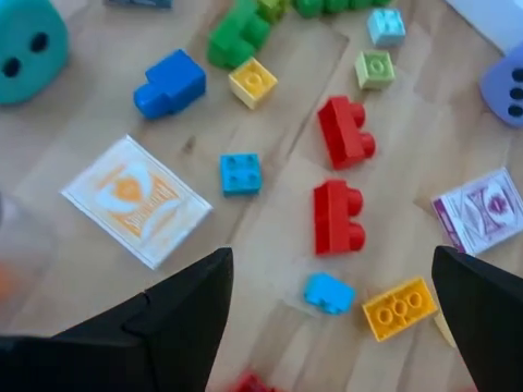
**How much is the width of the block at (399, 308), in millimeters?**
34mm

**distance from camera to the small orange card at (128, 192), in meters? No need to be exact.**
Looks like 0.27m.

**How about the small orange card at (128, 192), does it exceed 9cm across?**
no

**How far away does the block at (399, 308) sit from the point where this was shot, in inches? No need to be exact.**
Roughly 12in from the viewpoint.

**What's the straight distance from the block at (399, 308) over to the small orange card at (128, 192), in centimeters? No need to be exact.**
Straight line: 25cm.

